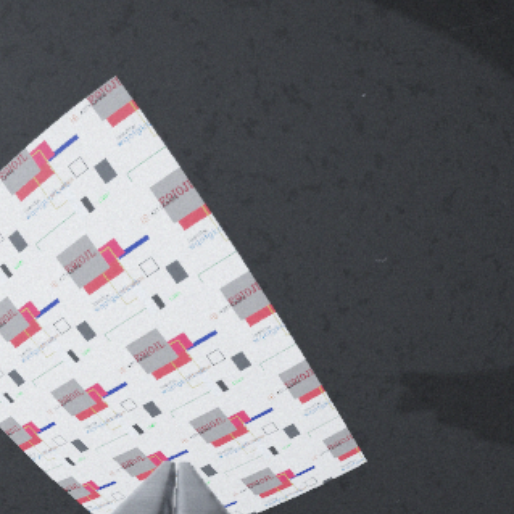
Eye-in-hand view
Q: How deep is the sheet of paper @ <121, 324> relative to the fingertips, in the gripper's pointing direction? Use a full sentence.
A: The sheet of paper @ <121, 324> lies ahead of the gripper tips, along the gripper axis, by 11.3cm.
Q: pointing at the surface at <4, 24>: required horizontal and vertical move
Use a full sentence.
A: To line the gripper up with the surface at <4, 24>, it should move 10.2cm to the left and 17.0cm up.
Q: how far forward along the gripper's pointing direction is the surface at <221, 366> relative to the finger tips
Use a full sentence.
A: Projected onto the approach axis, the distance from the fingertips to the surface at <221, 366> comes to 11.2cm.
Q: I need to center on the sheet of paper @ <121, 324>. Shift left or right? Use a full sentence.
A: Horizontally, the sheet of paper @ <121, 324> is offset from the gripper to the left.
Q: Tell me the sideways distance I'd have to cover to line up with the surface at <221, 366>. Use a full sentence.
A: To be in line with the surface at <221, 366>, the fingertips should slide 1.8cm to the right.
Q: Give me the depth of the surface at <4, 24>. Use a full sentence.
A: Seen from the camera, the surface at <4, 24> lies at a depth of 16.7cm.
